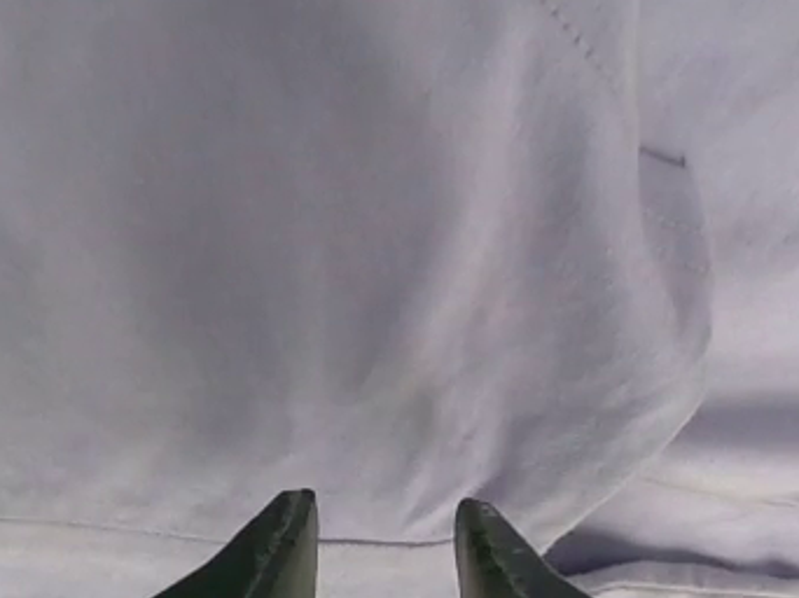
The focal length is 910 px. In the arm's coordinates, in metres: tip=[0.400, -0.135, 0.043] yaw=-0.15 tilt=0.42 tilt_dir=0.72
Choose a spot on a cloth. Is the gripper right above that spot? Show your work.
Cloth: pixel (652, 195)
Where the gripper would land: (350, 439)
Offset right in the picture ≈ 0.055 m
Offset up in the picture ≈ 0.043 m
Picture right, in the arm's axes = (cos(yaw), sin(yaw)) = (cos(-0.15), sin(-0.15)) = (0.989, -0.149)
Picture up, in the arm's axes = (-sin(yaw), cos(yaw)) = (0.149, 0.989)
Move = offset right × picture right + offset up × picture up = 0.055 × (0.989, -0.149) + 0.043 × (0.149, 0.989) = (0.061, 0.034) m
New position = tip + move = (0.400, -0.135) + (0.061, 0.034) = (0.461, -0.101) m
Length of the move = √(0.061² + 0.034²) = 0.070 m
Lined up (within 0.02 m)? 0.070 ≥ 0.02, so no
